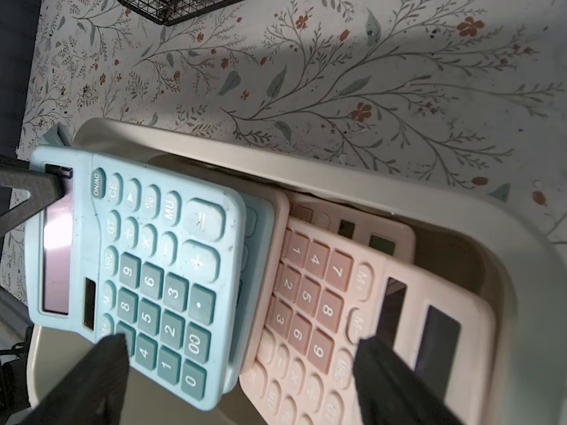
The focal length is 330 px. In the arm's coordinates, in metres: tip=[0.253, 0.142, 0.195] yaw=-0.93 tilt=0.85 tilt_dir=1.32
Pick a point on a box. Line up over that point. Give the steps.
Box: pixel (349, 175)
Spot straight below the gripper: (355, 294)
Gap right in the image: about 0.017 m
Gap up in the image: about 0.051 m
Image right, in the arm's axes = (cos(yaw), sin(yaw)) = (cos(-0.93), sin(-0.93)) = (0.598, -0.802)
Image up, in the arm's axes = (-sin(yaw), cos(yaw)) = (0.802, 0.598)
Move = gap right * image right + gap up * image up = 0.017 * (0.598, -0.802) + 0.051 * (0.802, 0.598) = (0.051, 0.017) m
New position = tip + move = (0.253, 0.142) + (0.051, 0.017) = (0.304, 0.159) m
Length of the move = sqrt(0.051^2 + 0.017^2) = 0.054 m
Lined up before the move (within 0.02 m)? 0.054 >= 0.02, so no
